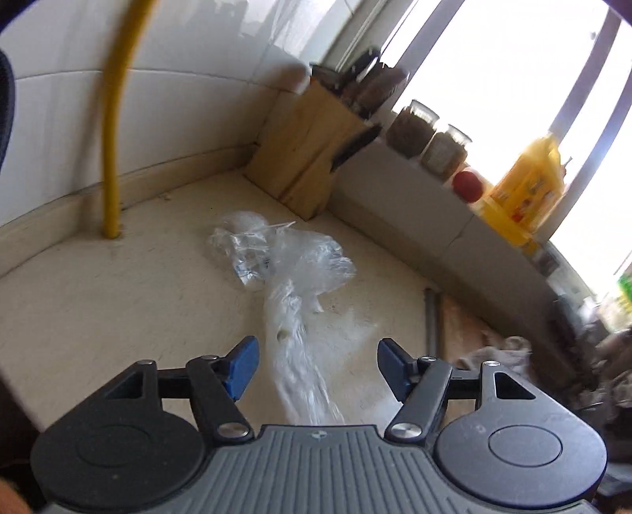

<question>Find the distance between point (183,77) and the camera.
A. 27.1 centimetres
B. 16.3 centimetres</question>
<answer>A</answer>
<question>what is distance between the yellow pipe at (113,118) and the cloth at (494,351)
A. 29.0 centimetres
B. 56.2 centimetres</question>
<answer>B</answer>
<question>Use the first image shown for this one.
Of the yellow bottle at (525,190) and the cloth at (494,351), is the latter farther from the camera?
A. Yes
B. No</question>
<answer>B</answer>
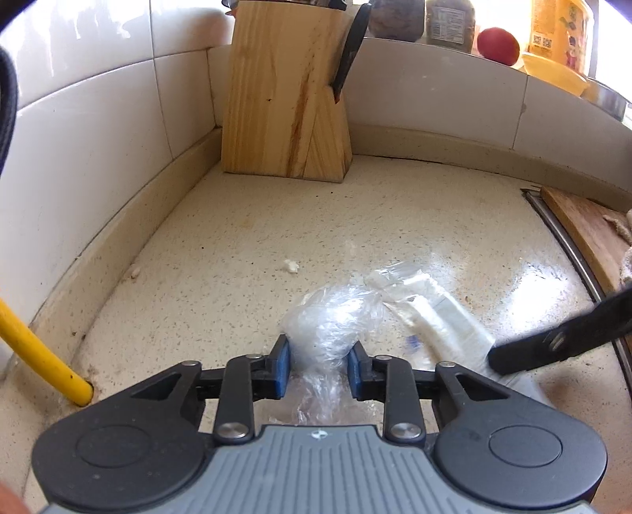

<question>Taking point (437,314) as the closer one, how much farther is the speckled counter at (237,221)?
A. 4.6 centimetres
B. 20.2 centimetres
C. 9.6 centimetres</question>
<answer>C</answer>
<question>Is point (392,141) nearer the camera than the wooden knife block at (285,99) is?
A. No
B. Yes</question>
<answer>A</answer>
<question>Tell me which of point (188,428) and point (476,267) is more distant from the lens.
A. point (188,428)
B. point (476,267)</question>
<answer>B</answer>
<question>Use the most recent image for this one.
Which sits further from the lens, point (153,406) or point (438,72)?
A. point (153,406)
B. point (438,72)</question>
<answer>B</answer>
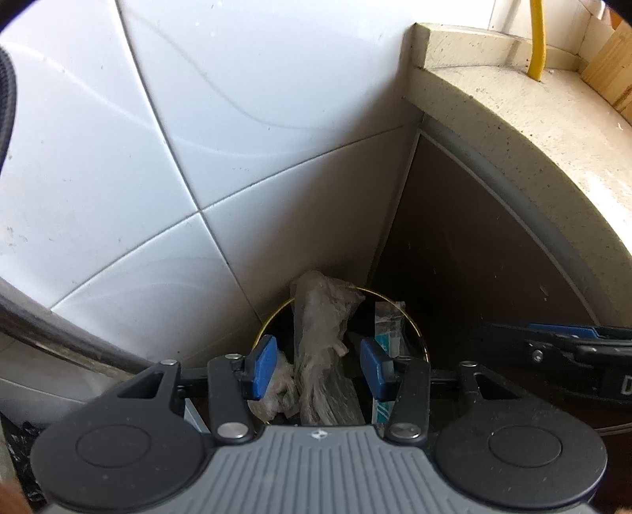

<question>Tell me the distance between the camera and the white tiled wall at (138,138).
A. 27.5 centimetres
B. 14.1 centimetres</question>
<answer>B</answer>
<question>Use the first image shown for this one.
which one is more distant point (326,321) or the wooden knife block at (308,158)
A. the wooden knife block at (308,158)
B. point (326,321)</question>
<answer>A</answer>
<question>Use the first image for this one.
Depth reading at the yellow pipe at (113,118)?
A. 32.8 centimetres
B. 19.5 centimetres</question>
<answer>B</answer>
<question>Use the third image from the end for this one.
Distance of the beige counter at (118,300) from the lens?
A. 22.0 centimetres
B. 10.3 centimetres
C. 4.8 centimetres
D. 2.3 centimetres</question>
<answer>A</answer>
